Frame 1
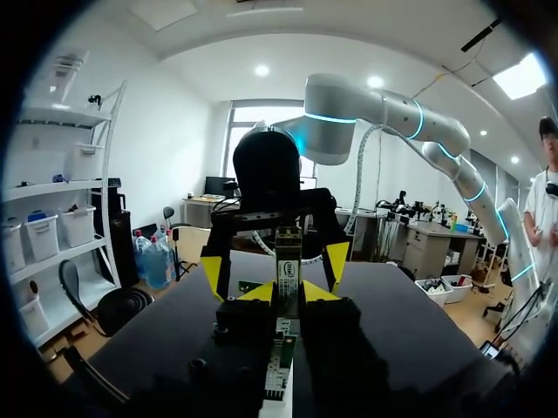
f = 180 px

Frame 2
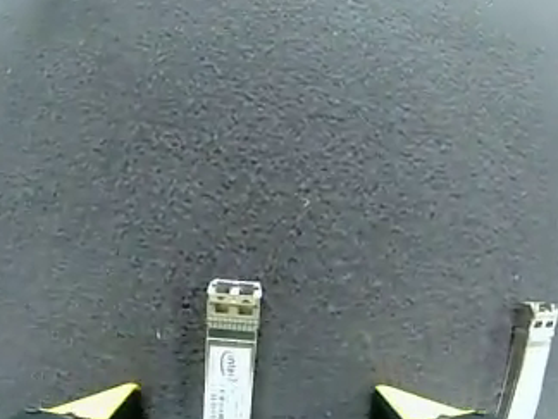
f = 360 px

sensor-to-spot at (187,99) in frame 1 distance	7 ft.
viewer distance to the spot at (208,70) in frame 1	6 ft.
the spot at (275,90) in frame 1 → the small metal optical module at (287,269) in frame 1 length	10 ft.
